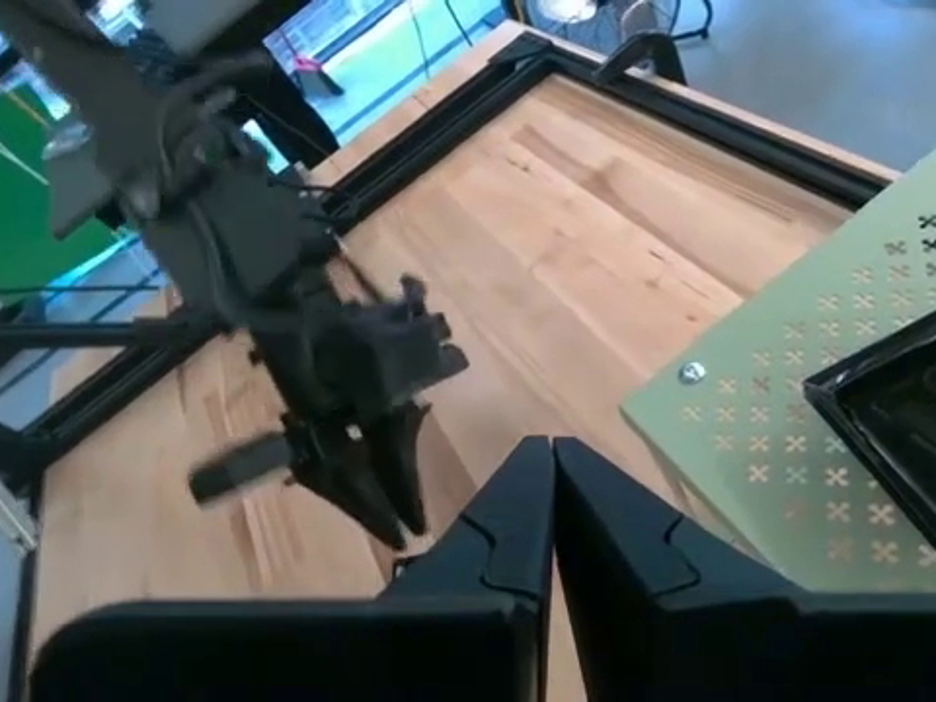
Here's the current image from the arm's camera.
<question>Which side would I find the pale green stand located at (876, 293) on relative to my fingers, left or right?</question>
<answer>Right!</answer>
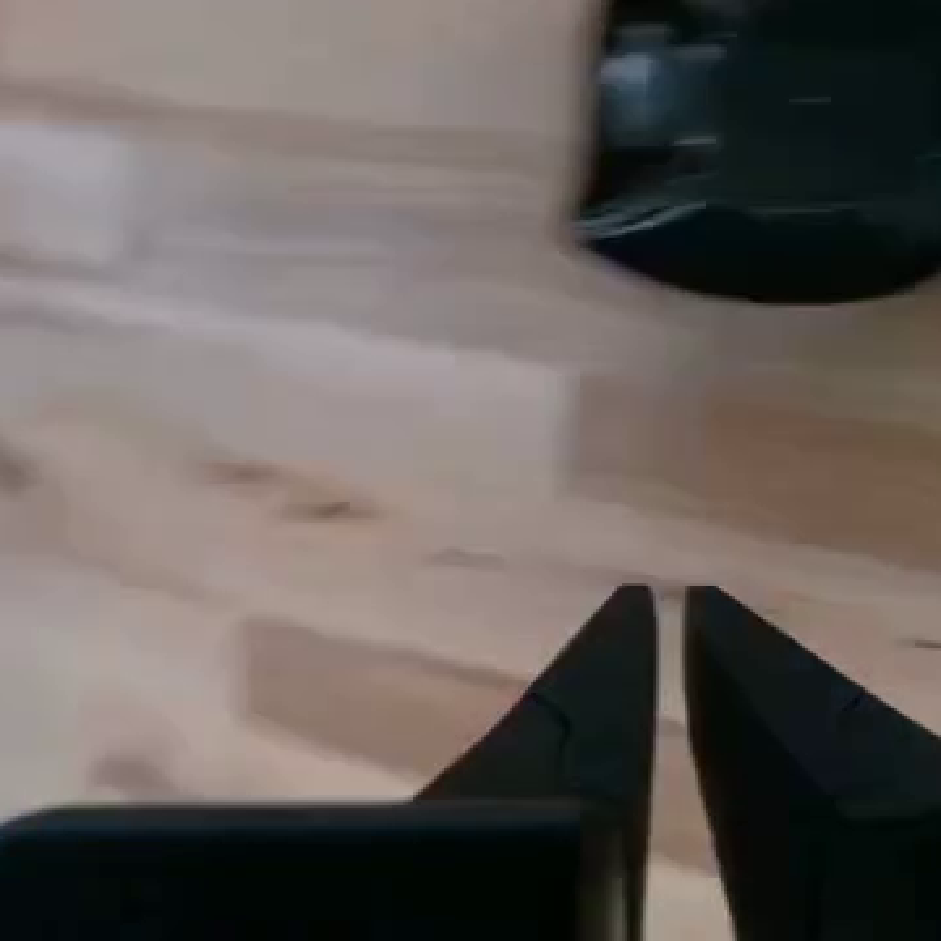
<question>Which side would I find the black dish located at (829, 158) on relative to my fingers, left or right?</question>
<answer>Right!</answer>
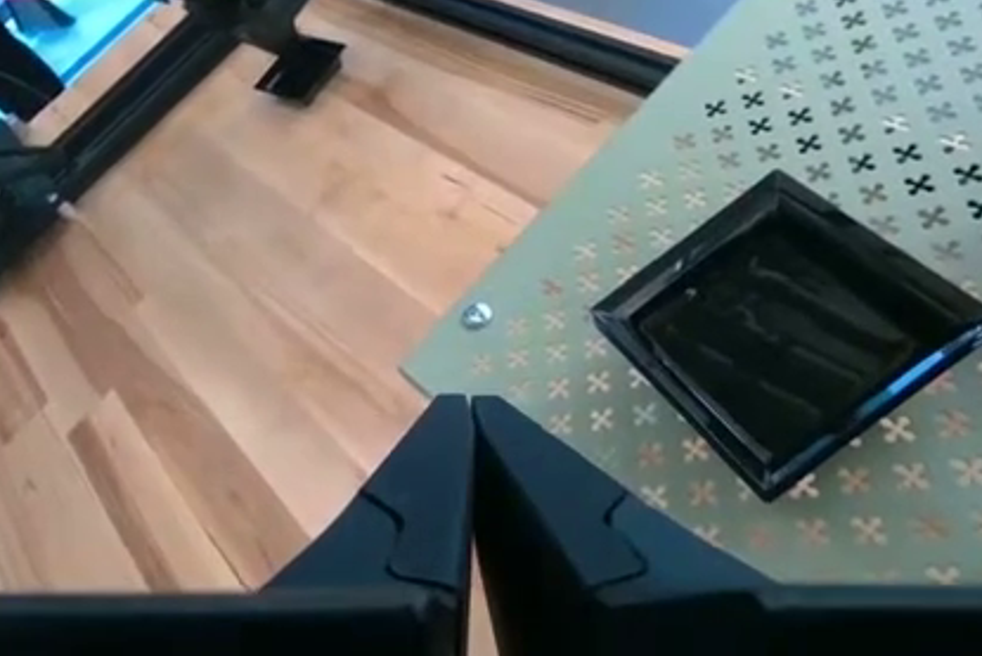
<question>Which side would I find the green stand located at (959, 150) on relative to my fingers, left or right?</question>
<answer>Right!</answer>
